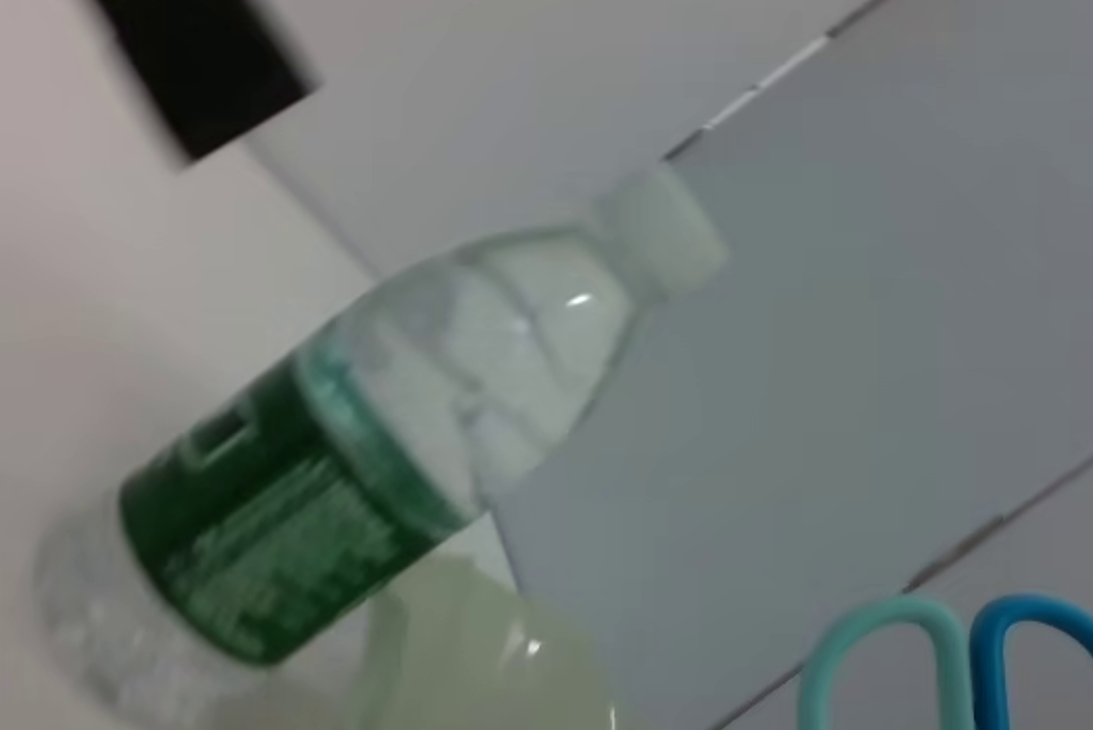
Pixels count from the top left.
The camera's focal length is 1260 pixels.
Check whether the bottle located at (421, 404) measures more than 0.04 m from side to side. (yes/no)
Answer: Yes.
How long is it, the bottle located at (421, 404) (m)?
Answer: 0.183
